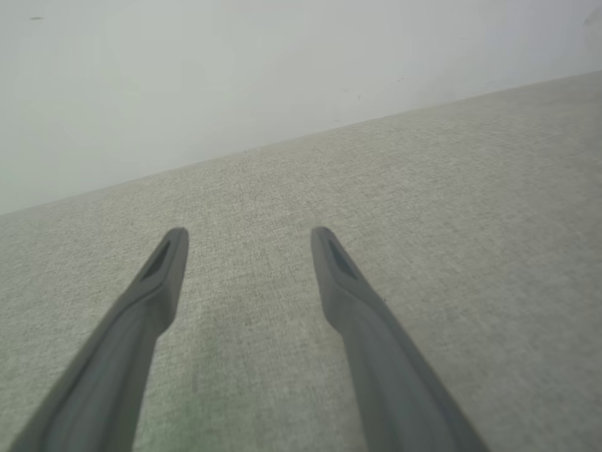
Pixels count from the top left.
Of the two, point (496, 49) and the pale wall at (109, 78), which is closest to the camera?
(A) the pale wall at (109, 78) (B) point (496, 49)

A

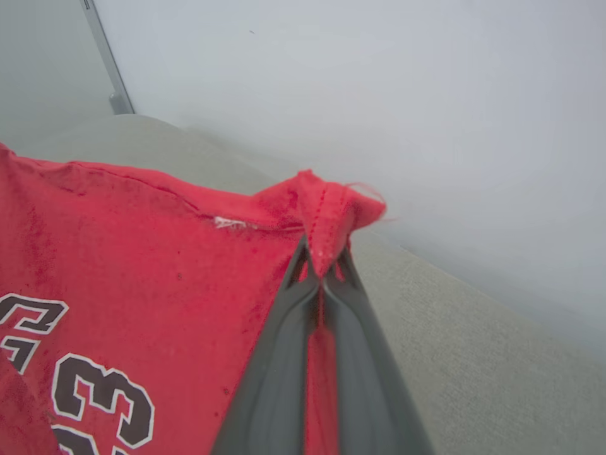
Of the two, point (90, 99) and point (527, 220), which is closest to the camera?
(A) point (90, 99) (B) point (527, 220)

B

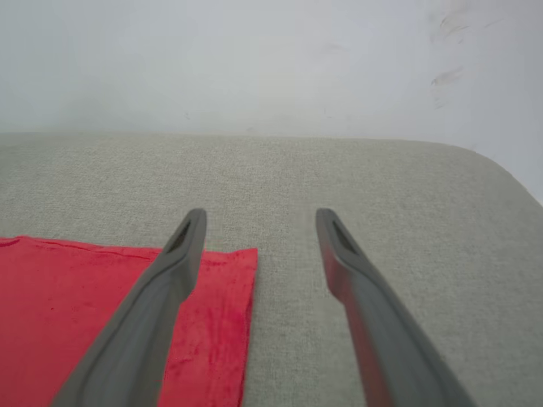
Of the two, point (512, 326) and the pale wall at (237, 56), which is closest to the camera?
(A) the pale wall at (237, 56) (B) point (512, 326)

B

